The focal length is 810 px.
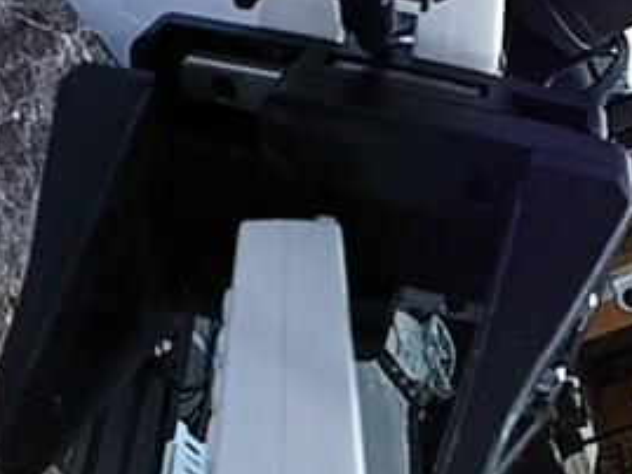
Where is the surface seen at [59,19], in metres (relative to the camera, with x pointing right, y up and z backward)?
(-0.202, 0.172, -0.601)

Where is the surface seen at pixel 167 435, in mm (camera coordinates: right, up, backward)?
(-102, -138, -543)

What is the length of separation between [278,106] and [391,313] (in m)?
0.05

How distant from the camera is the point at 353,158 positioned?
0.500ft

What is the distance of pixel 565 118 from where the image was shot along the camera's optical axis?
0.513 feet

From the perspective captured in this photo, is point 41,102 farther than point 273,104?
Yes

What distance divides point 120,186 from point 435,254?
6.7 centimetres

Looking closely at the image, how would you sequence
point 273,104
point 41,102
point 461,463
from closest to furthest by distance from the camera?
point 461,463
point 273,104
point 41,102

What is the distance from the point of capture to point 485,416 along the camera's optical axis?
0.12m

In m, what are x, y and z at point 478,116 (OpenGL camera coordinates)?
(0.030, 0.022, -0.146)

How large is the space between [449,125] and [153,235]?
0.07m

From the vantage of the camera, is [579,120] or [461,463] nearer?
[461,463]

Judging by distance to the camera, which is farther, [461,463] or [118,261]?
[118,261]

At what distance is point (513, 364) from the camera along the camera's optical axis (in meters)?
0.12

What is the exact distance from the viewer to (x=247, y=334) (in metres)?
0.12

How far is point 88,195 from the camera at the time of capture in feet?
0.44

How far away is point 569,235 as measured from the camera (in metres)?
0.13

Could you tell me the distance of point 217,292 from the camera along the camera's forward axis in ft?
0.61

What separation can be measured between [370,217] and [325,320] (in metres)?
0.05

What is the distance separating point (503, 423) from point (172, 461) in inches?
17.81

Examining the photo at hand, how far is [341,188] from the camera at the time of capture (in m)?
0.16

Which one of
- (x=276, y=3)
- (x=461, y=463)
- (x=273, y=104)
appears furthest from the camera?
(x=276, y=3)

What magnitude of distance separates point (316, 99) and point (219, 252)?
4.9cm
